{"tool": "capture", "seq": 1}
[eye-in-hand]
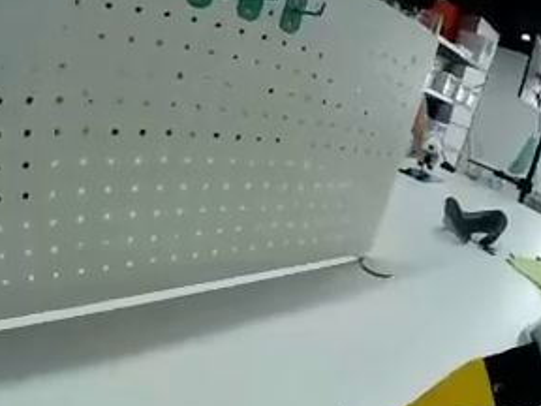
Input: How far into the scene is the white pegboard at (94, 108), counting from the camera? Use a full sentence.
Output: In camera coordinates, the white pegboard at (94, 108) has a depth of 0.300 meters.
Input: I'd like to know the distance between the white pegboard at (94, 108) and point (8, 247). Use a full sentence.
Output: The straight-line distance between the white pegboard at (94, 108) and point (8, 247) is 0.138 meters.
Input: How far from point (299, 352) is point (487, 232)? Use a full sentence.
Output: The vector from point (487, 232) to point (299, 352) has a length of 0.721 meters.
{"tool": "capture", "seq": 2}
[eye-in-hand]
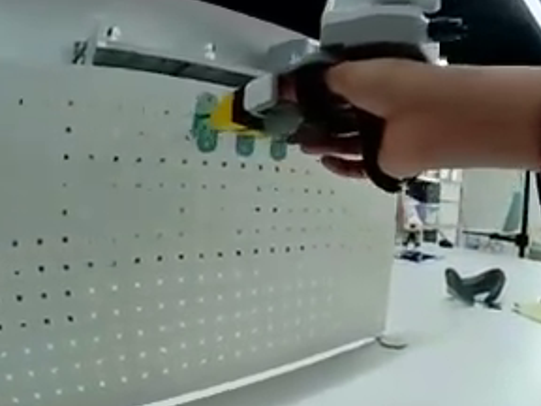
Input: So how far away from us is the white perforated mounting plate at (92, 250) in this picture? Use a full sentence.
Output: The photo places the white perforated mounting plate at (92, 250) at a depth of 0.366 meters.
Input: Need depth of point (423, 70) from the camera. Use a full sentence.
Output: The distance from the camera to point (423, 70) is 0.188 meters.
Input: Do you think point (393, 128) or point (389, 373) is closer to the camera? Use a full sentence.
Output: Between point (393, 128) and point (389, 373), the lens is nearest to point (393, 128).
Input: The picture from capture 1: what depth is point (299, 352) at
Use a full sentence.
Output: Along the camera's viewing axis, point (299, 352) is 0.379 meters out.
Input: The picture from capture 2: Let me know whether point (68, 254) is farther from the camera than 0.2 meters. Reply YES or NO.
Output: YES
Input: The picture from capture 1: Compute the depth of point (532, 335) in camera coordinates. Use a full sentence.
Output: The distance between the lens and point (532, 335) is 0.121 meters.
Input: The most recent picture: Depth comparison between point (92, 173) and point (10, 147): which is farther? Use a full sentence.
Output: Measured from the camera, the farther of point (92, 173) and point (10, 147) is point (92, 173).
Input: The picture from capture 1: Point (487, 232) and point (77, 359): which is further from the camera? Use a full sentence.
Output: Comparing point (487, 232) with point (77, 359), the object at greater depth is point (487, 232).
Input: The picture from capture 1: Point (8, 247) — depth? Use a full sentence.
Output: Looking through the camera, point (8, 247) is about 0.290 meters away.
